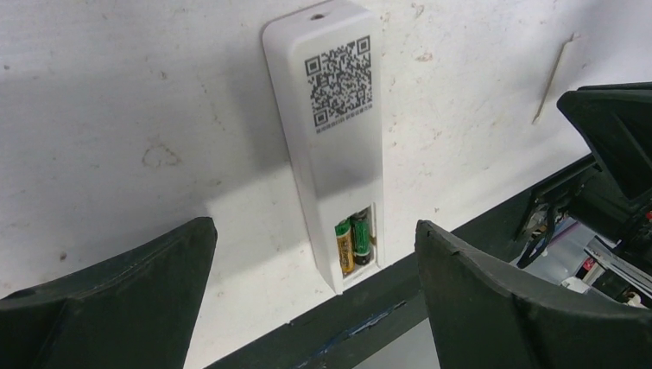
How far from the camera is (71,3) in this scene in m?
0.093

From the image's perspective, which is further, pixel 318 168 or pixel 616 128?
pixel 616 128

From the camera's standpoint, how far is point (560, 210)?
1.352 feet

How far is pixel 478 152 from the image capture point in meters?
0.254

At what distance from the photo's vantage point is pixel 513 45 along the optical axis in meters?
0.206

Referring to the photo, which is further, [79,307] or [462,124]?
[462,124]

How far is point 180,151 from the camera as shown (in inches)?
5.19

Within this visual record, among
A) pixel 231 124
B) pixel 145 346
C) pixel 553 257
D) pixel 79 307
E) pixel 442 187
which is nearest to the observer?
pixel 79 307

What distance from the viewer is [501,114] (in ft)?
0.792

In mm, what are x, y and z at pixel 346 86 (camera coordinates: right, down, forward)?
(7, -34, 129)

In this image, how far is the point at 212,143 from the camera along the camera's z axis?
0.450 ft

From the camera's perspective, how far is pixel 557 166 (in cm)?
35.6

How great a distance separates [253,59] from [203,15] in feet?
0.071

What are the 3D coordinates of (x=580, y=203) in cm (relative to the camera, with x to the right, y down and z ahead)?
(27.3, 2.0, 39.6)

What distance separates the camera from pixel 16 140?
4.03 inches

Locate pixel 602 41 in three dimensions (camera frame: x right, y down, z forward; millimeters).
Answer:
(197, -102, 263)

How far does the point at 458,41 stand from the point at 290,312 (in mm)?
181

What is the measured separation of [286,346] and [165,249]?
17.7 cm

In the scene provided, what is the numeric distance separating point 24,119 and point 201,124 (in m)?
0.049

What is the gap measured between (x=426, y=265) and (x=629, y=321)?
92 mm

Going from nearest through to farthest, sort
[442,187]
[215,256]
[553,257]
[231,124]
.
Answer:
[231,124], [215,256], [442,187], [553,257]

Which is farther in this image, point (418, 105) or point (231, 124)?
point (418, 105)

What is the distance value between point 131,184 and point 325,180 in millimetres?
70
